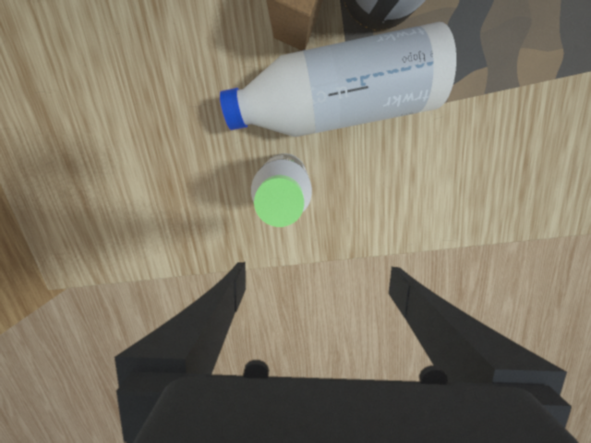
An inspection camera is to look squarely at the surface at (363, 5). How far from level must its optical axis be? 0 degrees
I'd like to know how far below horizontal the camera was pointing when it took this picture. 72 degrees
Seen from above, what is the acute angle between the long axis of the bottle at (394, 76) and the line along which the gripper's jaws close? 12 degrees
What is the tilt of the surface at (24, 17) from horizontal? 0 degrees
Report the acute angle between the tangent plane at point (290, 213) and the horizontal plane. 0 degrees
